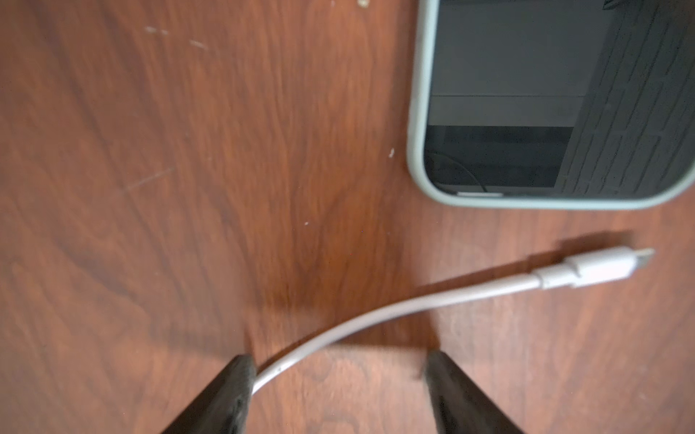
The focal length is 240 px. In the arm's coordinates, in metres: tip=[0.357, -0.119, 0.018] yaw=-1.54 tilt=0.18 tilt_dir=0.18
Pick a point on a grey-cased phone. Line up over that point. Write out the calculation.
Grey-cased phone: at (526, 94)
Spot straight below the gripper: (344, 354)
Error right in the image ≈ 0.047 m
Error up in the image ≈ 0.087 m
Image right, in the arm's axes = (cos(yaw), sin(yaw)) = (cos(-1.54), sin(-1.54)) = (0.031, -1.000)
Image up, in the arm's axes = (-sin(yaw), cos(yaw)) = (1.000, 0.031)
Move = error right × image right + error up × image up = 0.047 × (0.031, -1.000) + 0.087 × (1.000, 0.031) = (0.088, -0.044) m
Target = tip + move = (0.357, -0.119) + (0.088, -0.044) = (0.445, -0.163) m
Distance to move = √(0.088² + (-0.044)²) = 0.098 m
Already lined up (within 0.02 m)? 0.098 ≥ 0.02, so no
